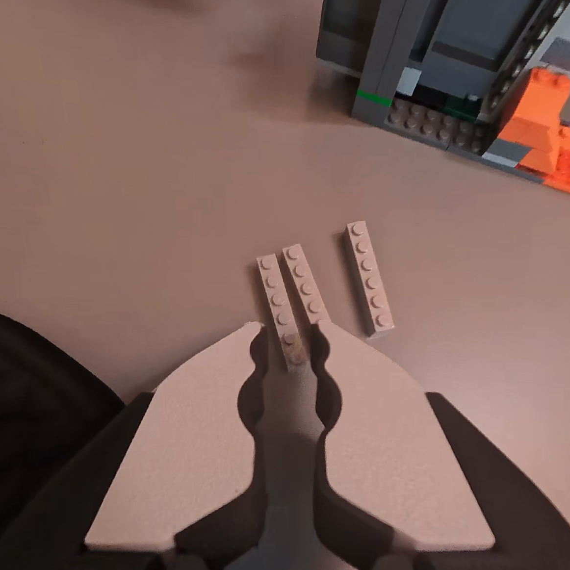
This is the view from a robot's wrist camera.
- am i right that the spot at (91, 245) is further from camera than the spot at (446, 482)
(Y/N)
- Y
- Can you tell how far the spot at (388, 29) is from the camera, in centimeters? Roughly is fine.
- Somewhere near 16 cm.
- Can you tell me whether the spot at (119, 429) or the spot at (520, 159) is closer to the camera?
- Closer: the spot at (119, 429)
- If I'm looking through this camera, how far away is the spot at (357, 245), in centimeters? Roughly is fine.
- Its depth is about 17 cm.
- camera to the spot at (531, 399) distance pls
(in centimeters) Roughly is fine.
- Maybe 16 cm.
